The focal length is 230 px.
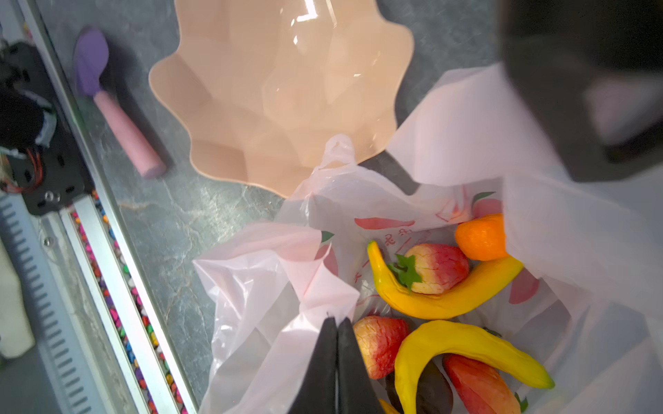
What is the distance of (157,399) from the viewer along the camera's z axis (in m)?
0.262

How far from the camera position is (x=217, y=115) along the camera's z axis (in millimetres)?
249

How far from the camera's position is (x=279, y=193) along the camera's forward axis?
21.6 cm

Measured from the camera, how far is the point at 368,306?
10.42 inches

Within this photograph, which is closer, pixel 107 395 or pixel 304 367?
pixel 304 367

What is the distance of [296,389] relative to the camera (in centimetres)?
9.8

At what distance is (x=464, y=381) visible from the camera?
22.7 cm

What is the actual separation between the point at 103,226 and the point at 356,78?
34.4cm

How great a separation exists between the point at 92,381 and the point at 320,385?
0.366 meters

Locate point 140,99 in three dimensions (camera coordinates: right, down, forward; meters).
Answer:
(-0.236, -0.120, 0.285)

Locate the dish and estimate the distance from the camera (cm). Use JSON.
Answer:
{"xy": [280, 90], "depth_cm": 28.5}

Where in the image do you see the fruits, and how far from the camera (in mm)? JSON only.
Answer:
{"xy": [448, 297], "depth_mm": 237}

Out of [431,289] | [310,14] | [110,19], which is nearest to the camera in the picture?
[431,289]

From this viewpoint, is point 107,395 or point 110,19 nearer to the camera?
point 107,395

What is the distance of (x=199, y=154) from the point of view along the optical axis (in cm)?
21.9

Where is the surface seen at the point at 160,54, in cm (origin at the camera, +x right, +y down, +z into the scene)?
(-21.5, -17.4, 29.0)

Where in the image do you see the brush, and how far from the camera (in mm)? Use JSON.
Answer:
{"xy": [118, 118], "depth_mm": 260}

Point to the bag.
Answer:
(251, 286)

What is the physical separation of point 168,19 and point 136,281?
304 millimetres

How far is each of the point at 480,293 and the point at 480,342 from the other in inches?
1.81

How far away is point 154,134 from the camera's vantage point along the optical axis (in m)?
0.282
